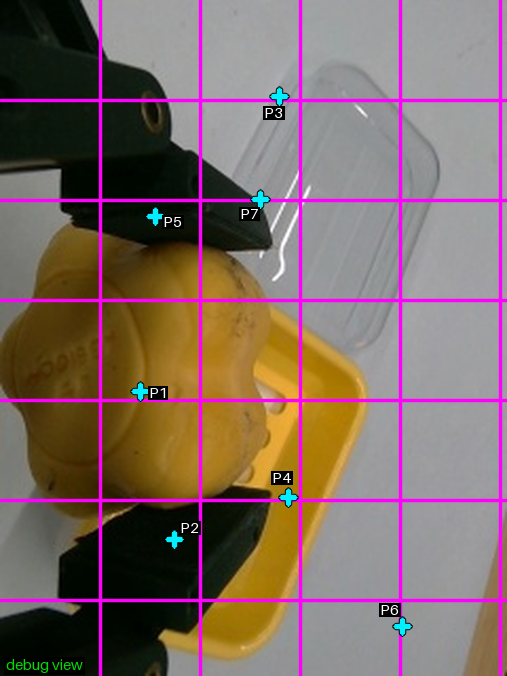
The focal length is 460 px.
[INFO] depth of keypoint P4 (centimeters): 20.8
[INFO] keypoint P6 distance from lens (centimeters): 27.7
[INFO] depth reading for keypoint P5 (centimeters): 7.4
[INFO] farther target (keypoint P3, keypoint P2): keypoint P3
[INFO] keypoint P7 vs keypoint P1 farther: keypoint P7
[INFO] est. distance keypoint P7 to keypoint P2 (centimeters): 17.4
